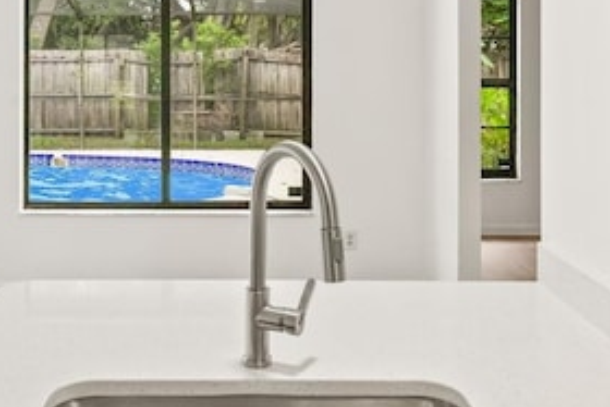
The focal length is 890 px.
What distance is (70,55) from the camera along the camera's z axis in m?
5.66

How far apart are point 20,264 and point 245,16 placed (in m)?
2.12

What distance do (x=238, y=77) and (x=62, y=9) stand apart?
1.22 metres

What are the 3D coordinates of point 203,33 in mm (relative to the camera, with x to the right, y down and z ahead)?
(-666, -1115, 5755)

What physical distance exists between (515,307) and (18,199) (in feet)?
13.7

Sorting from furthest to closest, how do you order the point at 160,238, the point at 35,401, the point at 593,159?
1. the point at 160,238
2. the point at 593,159
3. the point at 35,401

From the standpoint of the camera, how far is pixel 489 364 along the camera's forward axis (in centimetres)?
145

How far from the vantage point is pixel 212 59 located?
5813 millimetres

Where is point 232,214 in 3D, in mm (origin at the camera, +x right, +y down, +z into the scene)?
(-457, 64, 5533)

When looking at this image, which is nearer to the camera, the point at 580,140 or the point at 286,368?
the point at 286,368

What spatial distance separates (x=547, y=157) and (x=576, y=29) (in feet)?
1.04

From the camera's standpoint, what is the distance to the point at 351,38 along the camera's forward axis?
549cm

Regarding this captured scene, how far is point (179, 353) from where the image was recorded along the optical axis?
4.87 feet

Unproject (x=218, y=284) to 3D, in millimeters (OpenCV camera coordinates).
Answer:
(-194, 178, 1998)

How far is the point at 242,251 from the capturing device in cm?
552

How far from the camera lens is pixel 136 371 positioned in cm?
139

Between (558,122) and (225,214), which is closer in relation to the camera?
(558,122)

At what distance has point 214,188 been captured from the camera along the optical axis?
5775 mm

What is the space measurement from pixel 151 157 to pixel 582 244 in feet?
13.9

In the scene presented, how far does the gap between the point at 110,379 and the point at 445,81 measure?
13.0 feet

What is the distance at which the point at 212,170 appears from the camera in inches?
229

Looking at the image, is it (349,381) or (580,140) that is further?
(580,140)

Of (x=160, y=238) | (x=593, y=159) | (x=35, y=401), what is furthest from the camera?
(x=160, y=238)
